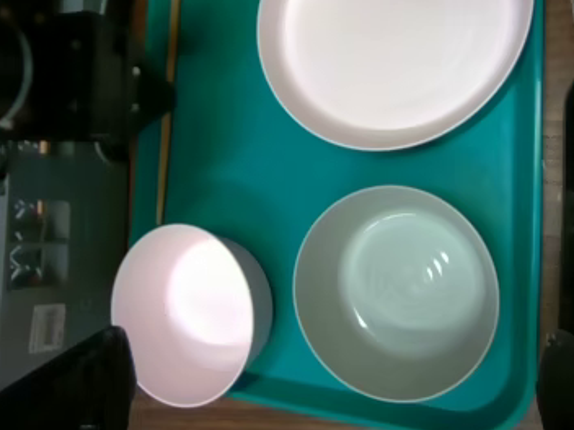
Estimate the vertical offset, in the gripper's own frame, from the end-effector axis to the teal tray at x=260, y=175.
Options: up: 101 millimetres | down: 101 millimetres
down: 101 millimetres
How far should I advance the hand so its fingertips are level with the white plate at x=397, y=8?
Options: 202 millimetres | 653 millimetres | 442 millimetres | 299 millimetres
299 millimetres
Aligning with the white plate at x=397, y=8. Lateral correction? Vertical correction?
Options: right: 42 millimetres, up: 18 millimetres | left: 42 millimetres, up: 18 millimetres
right: 42 millimetres, up: 18 millimetres
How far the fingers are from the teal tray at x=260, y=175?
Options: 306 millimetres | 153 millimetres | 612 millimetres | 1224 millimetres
306 millimetres
